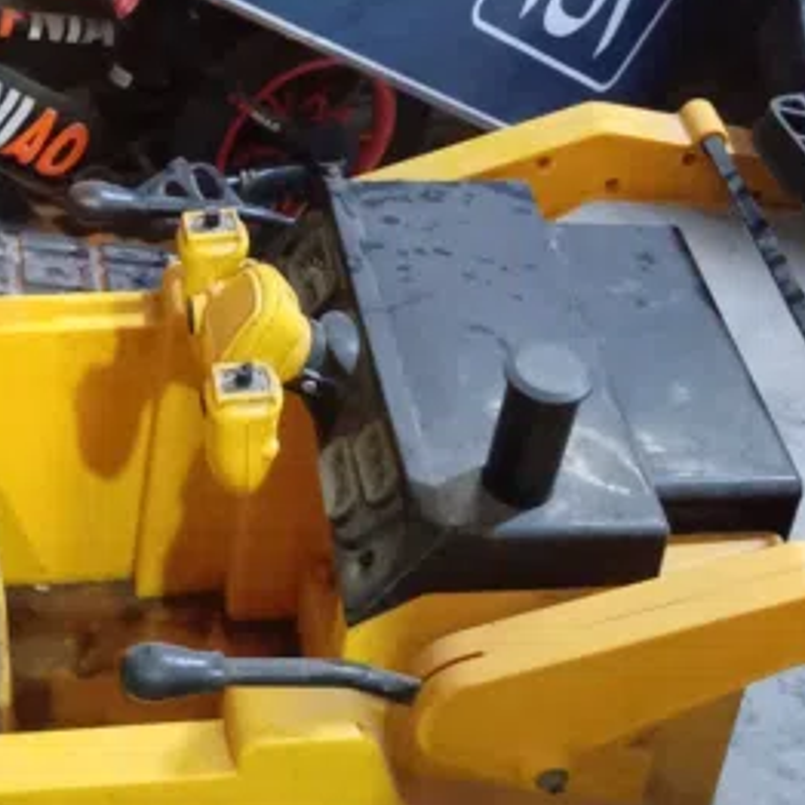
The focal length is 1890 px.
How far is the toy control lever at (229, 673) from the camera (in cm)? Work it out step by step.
Edges: (120, 673), (416, 678)
True size: about 15.1 cm
Size in pixels = sqrt((416 - 120)^2 + (678 - 673)^2) = 296 px
Depth = focal length * true size / size in pixels = 1890 * 15.1 / 296 = 96.4 cm
